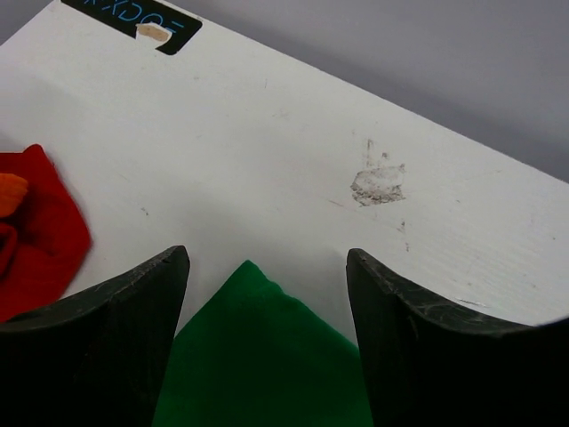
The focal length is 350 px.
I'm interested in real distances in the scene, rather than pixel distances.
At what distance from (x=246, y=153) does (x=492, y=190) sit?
130mm

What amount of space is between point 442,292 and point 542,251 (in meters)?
0.053

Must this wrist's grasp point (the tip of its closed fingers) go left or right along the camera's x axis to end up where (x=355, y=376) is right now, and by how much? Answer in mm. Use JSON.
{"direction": "right", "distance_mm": 38}

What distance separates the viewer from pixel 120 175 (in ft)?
0.637

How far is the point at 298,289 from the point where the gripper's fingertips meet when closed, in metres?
0.027

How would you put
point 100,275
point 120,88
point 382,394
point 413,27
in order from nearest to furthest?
point 382,394
point 100,275
point 413,27
point 120,88

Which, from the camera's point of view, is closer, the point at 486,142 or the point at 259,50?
the point at 486,142

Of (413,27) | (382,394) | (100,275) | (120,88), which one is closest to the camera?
(382,394)

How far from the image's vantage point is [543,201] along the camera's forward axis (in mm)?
172

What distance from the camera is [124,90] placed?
21.7cm

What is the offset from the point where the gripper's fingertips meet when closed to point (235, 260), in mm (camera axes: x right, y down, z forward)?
(-16, 4, 22)

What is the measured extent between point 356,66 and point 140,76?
5.30 inches

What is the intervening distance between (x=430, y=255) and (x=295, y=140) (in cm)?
9.2

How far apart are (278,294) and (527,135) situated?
0.493 feet

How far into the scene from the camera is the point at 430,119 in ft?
0.642

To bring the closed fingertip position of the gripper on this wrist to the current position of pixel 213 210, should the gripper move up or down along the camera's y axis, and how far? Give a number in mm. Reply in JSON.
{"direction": "up", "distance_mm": 20}

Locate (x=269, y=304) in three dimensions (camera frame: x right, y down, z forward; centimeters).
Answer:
(-0.4, 4.0, 16.0)

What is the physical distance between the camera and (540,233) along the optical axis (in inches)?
6.54

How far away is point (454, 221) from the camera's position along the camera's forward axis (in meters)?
0.171

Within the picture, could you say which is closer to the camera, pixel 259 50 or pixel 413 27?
pixel 413 27

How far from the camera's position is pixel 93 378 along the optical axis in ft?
0.252

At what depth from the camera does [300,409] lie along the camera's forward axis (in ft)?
0.472

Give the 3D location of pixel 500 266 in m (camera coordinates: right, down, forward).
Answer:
(0.104, 0.023, 0.162)

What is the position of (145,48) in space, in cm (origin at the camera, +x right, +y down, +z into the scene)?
(-8.8, -11.2, 22.9)

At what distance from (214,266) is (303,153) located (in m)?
0.077

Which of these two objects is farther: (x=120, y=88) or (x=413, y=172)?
(x=120, y=88)

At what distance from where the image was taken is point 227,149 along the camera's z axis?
0.196 m
